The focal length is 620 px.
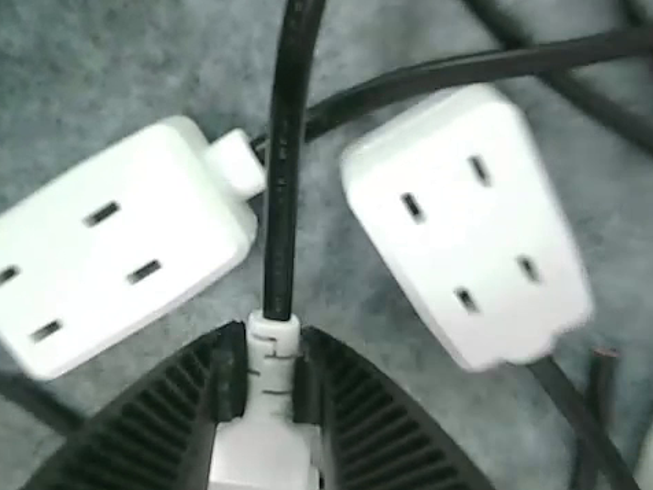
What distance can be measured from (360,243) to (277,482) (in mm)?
52

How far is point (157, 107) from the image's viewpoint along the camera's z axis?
11.9cm

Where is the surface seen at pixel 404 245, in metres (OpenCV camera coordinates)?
(0.014, 0.000, 0.109)

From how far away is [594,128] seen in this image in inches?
4.88

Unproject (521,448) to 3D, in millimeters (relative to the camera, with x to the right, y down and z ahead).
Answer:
(47, 49, 152)

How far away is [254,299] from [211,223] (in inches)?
1.33

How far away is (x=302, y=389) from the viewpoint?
0.391ft

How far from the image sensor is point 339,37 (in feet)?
0.378

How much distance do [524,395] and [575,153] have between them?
58mm

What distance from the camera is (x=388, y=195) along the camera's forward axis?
0.106 m

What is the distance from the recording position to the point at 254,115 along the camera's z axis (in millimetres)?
120

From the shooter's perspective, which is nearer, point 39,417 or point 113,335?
point 113,335

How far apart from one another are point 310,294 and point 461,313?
0.035 m

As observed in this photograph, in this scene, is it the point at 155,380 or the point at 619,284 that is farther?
the point at 619,284

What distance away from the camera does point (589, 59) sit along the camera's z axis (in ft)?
0.380

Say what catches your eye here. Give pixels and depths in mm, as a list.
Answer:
- white two-prong plug [264,459]: 126 mm

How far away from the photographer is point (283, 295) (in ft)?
0.386

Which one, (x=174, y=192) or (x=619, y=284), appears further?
(x=619, y=284)
